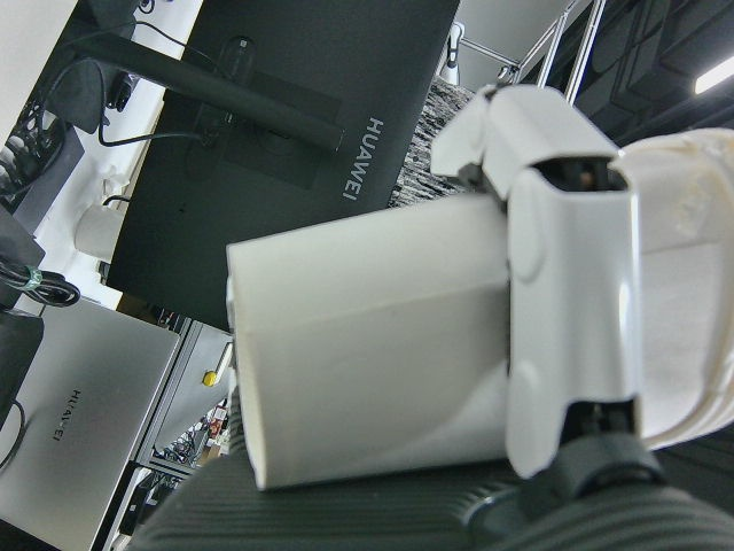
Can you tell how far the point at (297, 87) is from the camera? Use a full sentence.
Looking through the camera, the point at (297, 87) is about 0.674 m away.
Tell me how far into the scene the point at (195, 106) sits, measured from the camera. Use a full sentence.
The point at (195, 106) appears at a camera distance of 0.682 m.
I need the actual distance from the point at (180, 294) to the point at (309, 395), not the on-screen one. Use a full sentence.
The straight-line distance between the point at (180, 294) and the point at (309, 395) is 0.640 m.
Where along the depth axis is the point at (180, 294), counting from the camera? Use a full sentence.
Looking through the camera, the point at (180, 294) is about 0.690 m away.
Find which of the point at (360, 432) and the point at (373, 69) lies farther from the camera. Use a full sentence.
Between the point at (360, 432) and the point at (373, 69), the more distant from the lens is the point at (373, 69).
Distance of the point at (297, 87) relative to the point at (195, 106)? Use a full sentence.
The direct distance between the point at (195, 106) and the point at (297, 87) works out to 0.134 m.
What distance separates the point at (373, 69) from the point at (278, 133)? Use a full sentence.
Measured in 3D, the distance from the point at (373, 69) to the point at (278, 133) is 0.146 m.
